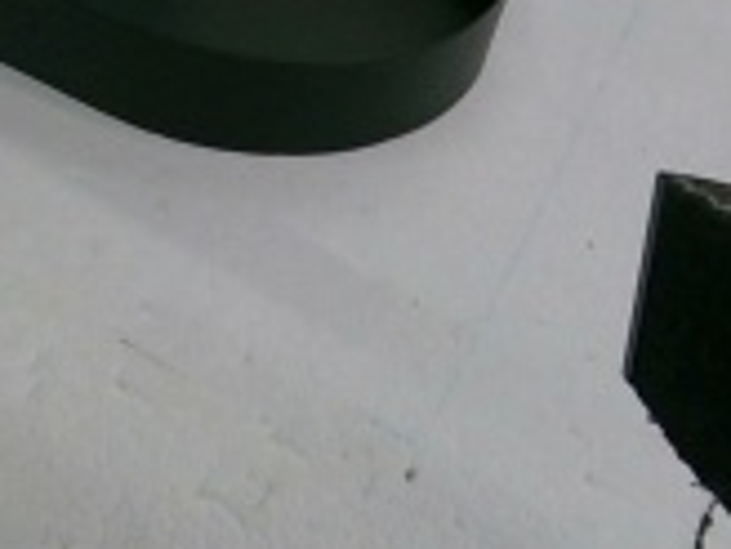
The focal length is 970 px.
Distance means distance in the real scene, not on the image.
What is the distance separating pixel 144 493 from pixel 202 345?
0.038 m

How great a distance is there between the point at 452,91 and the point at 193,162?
75mm

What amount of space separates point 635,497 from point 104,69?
0.158m

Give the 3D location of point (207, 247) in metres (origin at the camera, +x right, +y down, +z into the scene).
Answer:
(-0.037, -0.006, 0.225)

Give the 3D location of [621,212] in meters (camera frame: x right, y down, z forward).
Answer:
(0.065, -0.016, 0.266)

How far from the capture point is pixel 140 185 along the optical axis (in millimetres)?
233

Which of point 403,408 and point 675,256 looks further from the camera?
point 403,408

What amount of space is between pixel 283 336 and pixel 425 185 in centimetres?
6.6

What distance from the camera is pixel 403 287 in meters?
0.230

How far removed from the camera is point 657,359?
11.7 centimetres

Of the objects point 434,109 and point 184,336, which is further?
point 434,109

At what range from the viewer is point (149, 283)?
0.213 m

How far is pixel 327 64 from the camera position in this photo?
0.234 meters

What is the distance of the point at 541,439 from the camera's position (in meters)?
0.210

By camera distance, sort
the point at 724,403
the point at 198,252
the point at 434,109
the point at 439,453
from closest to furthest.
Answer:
1. the point at 724,403
2. the point at 439,453
3. the point at 198,252
4. the point at 434,109

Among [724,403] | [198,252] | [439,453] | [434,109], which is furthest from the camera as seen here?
[434,109]

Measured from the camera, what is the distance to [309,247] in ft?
0.761

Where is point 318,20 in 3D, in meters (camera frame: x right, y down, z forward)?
(-0.015, -0.076, 0.293)

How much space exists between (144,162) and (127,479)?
3.55 inches

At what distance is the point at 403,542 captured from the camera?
18.6cm

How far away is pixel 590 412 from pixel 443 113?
100 millimetres

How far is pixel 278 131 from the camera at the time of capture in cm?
24.5

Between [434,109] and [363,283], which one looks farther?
[434,109]
